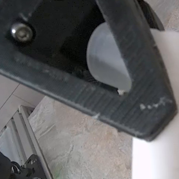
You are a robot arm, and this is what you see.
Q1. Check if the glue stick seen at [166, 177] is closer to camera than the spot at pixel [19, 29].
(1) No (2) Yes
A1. 2

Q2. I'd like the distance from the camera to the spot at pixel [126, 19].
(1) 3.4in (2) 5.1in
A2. 1

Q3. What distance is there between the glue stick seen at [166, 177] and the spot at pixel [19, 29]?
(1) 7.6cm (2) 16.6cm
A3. 1

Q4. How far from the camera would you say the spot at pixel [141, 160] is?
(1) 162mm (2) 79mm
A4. 2

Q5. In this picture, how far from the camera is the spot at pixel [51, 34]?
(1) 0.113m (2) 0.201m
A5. 1

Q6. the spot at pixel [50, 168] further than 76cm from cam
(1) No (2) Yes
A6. 1

